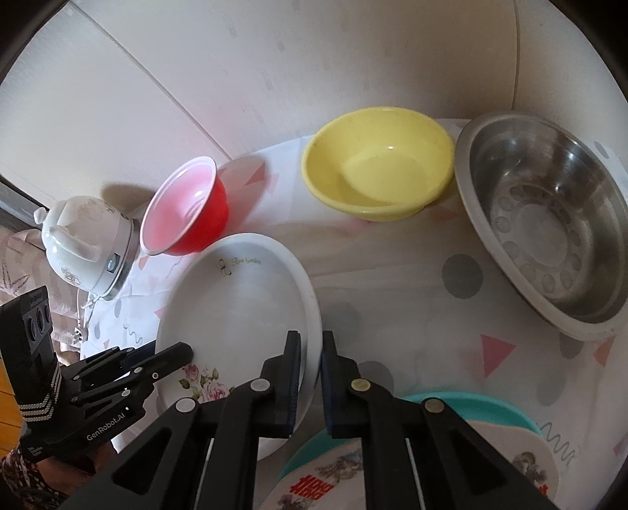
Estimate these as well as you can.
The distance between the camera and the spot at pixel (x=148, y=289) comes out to 275 mm.
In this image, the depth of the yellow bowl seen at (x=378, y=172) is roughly 195 mm.
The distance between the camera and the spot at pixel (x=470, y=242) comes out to 150 mm.
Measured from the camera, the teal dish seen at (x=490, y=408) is 94 mm away.
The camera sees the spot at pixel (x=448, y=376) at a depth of 127 mm.
